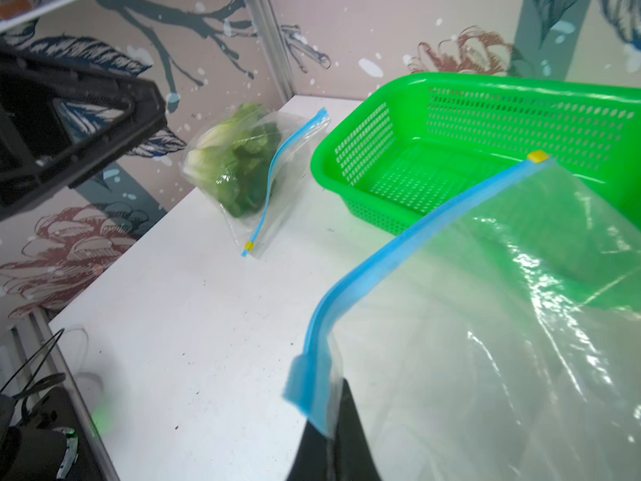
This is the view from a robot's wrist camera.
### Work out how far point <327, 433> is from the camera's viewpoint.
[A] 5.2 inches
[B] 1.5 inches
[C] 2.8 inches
[C] 2.8 inches

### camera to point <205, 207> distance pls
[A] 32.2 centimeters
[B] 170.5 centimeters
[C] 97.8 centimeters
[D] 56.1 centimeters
[D] 56.1 centimeters

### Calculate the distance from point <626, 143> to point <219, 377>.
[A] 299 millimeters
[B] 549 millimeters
[B] 549 millimeters

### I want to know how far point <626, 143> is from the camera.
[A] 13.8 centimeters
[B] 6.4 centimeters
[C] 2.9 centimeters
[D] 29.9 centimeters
[D] 29.9 centimeters

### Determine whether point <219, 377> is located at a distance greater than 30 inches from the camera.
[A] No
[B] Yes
[A] No

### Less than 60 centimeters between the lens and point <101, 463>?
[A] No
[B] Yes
[B] Yes

